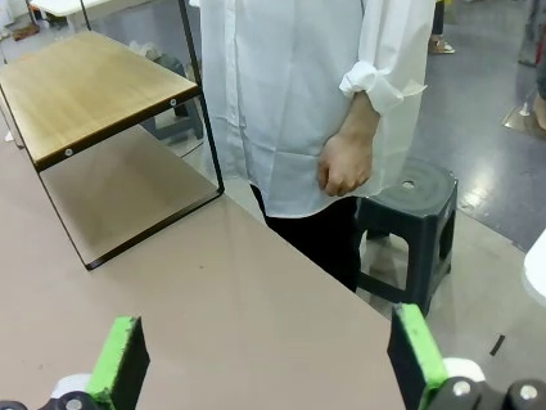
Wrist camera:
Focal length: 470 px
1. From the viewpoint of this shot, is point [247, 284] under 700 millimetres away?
Yep.
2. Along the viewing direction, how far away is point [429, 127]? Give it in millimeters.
About 2266 millimetres.
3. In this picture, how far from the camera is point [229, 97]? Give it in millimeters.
About 798 millimetres.
